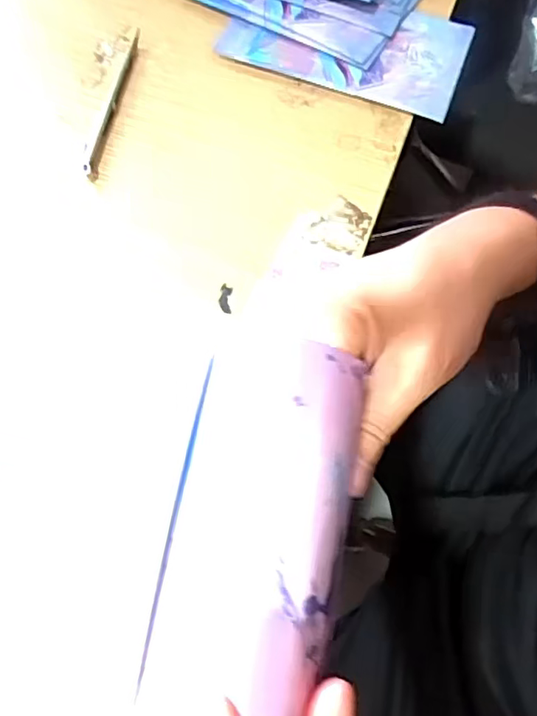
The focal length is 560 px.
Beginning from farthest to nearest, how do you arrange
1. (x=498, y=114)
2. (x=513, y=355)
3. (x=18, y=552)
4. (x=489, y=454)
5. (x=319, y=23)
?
(x=498, y=114) > (x=489, y=454) > (x=319, y=23) > (x=18, y=552) > (x=513, y=355)

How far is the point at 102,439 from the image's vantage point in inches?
17.44

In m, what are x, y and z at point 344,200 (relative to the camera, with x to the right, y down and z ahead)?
(0.057, -0.118, 0.420)

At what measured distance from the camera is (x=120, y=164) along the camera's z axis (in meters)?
0.437

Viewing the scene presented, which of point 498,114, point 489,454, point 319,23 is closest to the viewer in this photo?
point 319,23

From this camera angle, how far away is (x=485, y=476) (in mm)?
522

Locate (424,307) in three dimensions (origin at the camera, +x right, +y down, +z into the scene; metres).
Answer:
(0.065, -0.021, 0.234)

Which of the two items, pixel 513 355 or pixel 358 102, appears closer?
pixel 513 355

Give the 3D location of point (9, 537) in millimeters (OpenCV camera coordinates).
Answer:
(-187, 130, 414)

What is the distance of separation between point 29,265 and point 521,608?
0.458m

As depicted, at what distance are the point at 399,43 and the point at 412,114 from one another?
0.255 ft

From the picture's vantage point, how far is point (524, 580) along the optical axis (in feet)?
1.393

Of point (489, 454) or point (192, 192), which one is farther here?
point (489, 454)

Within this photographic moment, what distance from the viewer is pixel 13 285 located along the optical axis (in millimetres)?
442

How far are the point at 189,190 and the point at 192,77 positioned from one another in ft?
0.361

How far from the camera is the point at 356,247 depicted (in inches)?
16.02

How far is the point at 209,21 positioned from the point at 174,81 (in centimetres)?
7.5

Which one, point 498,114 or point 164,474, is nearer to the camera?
point 164,474

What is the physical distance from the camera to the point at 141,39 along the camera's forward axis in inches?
19.00

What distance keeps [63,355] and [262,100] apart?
0.848 feet

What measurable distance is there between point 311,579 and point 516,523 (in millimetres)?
316

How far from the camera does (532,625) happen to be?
1.350 ft

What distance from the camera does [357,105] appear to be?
453mm
